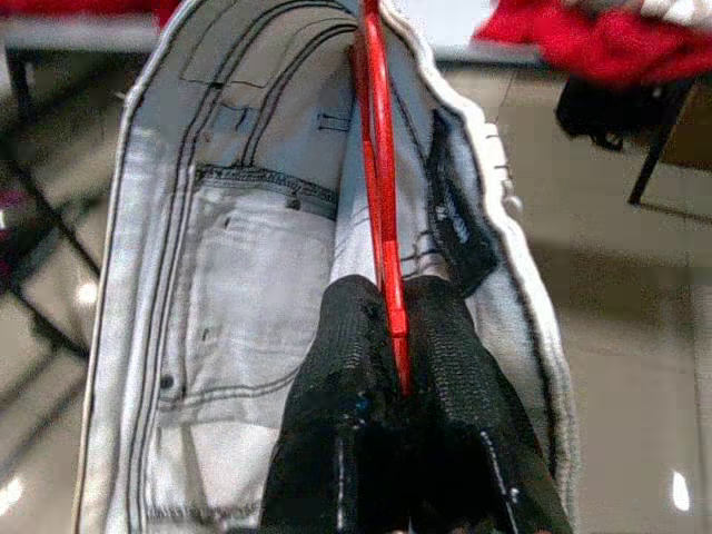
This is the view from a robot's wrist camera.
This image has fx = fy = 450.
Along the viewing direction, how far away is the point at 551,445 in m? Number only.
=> 0.072
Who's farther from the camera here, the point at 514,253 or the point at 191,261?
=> point at 191,261
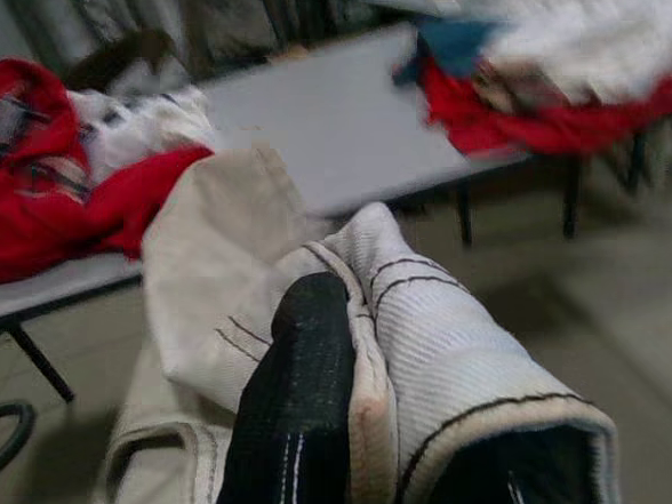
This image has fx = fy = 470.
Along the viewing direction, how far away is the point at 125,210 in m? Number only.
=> 0.448
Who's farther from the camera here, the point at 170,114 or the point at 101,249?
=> point at 170,114
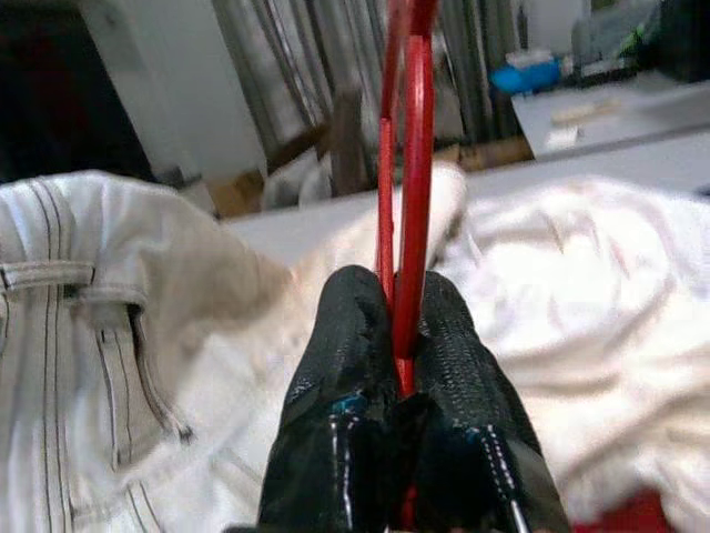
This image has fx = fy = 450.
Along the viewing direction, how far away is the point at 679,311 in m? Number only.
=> 0.240
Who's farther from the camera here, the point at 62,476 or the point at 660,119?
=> point at 660,119
